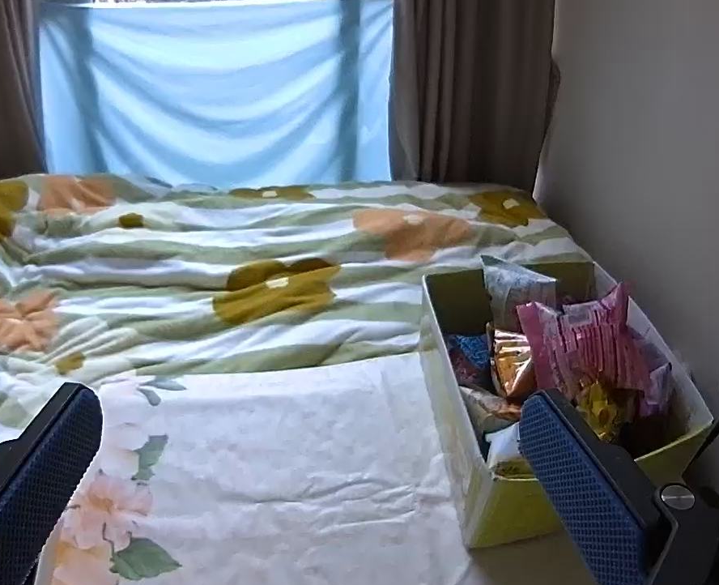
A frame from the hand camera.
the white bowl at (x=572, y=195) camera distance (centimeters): white bowl not found
